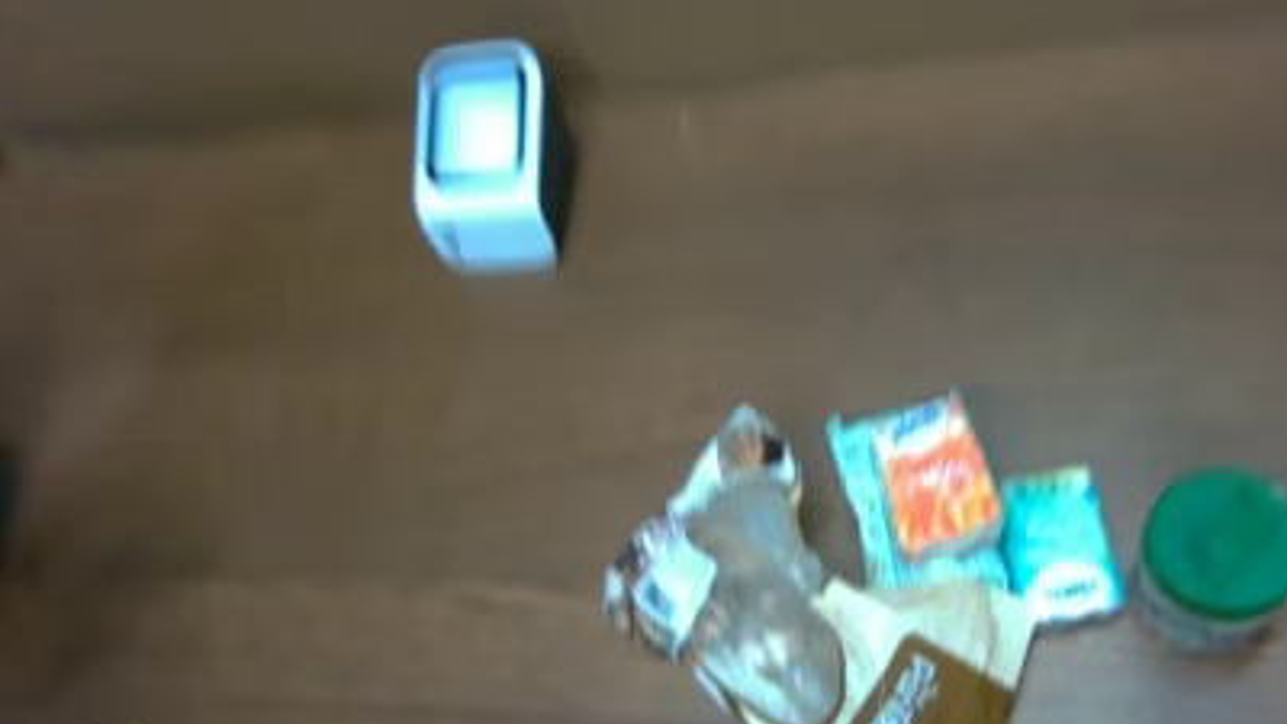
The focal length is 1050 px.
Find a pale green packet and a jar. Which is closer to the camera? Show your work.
Pale green packet: pixel (957, 564), depth ≈ 52.2 cm
Jar: pixel (1227, 538), depth ≈ 45.0 cm
Comparison: 45.0 < 52.2
Answer: jar
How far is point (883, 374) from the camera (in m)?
0.617
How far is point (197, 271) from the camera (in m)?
0.807
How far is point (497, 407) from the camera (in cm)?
68.0
